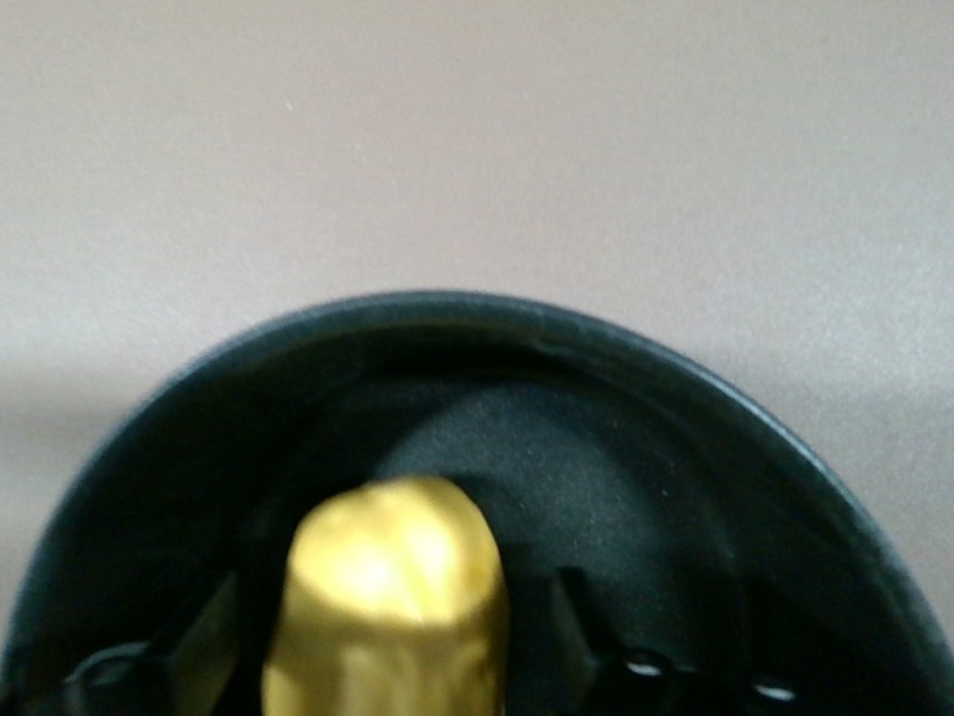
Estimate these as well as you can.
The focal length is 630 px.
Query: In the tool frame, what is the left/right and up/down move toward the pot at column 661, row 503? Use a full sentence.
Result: To face the pot head-on, the hand should translate 0.074 m right and 0.018 m up.
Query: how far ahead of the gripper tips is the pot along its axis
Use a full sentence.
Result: Along the tool axis, the pot sits beyond the tool tip by 0.013 m.
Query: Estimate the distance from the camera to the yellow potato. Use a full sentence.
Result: Along the camera's viewing axis, the yellow potato is 0.147 m out.
